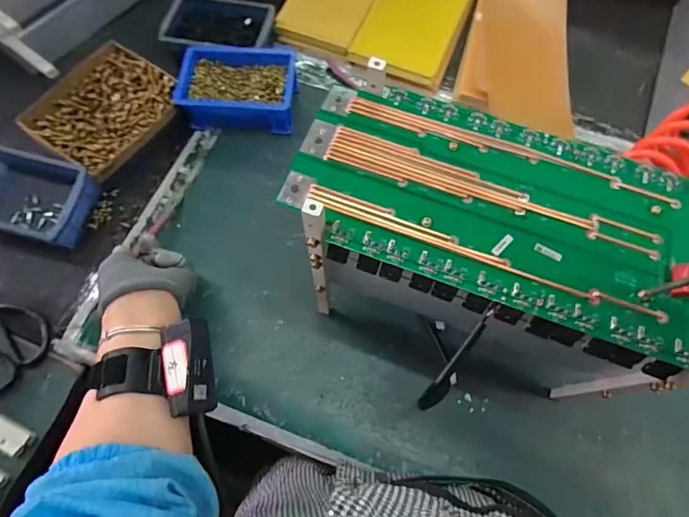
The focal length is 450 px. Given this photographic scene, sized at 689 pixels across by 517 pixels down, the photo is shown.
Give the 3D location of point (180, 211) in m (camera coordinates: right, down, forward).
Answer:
(-0.207, -0.060, 0.567)

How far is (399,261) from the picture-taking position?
29.8 centimetres

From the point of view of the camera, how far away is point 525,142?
0.331 m

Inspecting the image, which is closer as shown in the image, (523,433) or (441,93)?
(523,433)

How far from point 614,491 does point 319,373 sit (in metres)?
0.322

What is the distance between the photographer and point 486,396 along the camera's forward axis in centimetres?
48.0

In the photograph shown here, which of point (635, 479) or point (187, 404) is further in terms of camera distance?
point (635, 479)

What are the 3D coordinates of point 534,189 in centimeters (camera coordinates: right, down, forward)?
(13.4, -4.9, 31.6)

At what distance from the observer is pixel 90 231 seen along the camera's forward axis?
0.555m

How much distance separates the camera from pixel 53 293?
54.5 cm

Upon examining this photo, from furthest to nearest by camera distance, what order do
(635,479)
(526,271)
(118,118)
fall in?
(118,118) > (635,479) > (526,271)

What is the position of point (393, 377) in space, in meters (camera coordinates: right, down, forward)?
(0.054, 0.130, 0.486)

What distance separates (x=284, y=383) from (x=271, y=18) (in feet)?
1.646

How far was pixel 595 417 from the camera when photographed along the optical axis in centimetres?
47.5

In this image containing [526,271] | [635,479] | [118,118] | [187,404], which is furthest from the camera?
[118,118]

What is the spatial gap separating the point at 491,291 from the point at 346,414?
251 mm

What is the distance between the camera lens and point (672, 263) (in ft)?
0.975

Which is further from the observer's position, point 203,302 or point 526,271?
point 203,302

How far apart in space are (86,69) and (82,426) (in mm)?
501

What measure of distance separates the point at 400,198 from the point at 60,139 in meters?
0.496

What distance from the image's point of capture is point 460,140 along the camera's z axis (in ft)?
1.082

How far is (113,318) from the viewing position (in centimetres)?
38.7

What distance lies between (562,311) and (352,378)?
0.261 meters
